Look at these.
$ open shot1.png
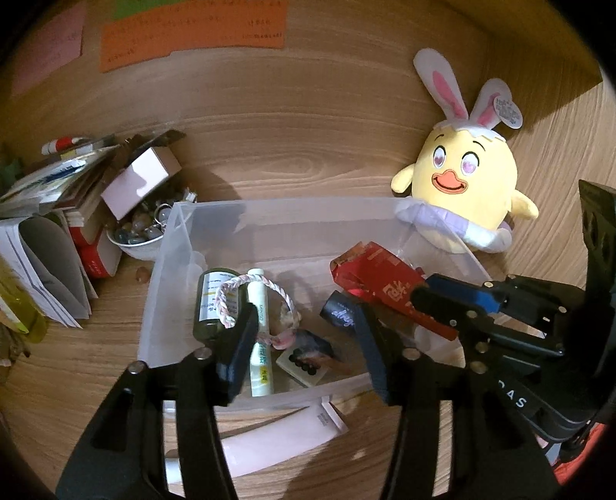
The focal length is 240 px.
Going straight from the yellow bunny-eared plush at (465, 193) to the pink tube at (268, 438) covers 30.0cm.
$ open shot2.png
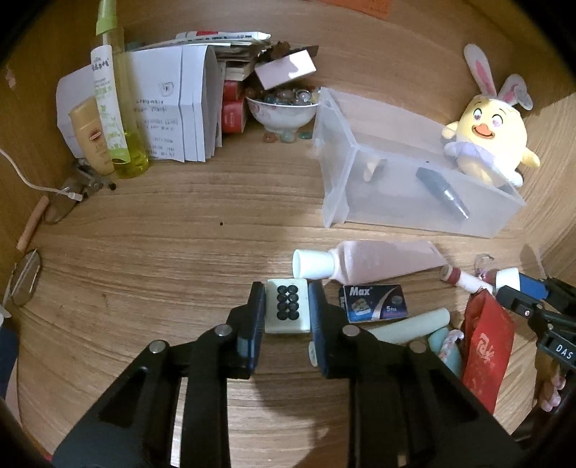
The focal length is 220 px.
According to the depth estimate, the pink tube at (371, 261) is 15.4cm from the camera.
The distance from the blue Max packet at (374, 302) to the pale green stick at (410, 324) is 3.0cm.
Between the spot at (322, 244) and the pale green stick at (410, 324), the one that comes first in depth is the pale green stick at (410, 324).
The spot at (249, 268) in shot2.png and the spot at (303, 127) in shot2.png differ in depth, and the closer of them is the spot at (249, 268) in shot2.png.
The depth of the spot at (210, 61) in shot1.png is 17.2cm.
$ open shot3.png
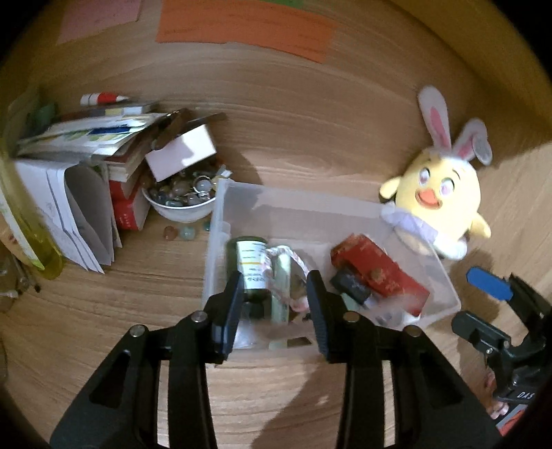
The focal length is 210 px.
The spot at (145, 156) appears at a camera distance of 18.4cm.
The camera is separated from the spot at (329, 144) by 29.5cm.
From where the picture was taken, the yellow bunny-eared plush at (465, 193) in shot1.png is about 22.2cm away.
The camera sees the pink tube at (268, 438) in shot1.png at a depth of 12.0cm.
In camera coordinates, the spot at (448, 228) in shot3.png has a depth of 23.5cm.
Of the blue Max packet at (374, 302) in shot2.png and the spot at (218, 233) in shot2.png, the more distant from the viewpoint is the spot at (218, 233) in shot2.png.
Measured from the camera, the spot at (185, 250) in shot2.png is 15.6cm away.
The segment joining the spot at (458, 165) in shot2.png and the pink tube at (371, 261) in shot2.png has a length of 29.3cm.
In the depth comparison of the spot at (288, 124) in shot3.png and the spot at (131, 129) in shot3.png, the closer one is the spot at (131, 129) in shot3.png.
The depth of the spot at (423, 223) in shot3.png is 25.0cm.
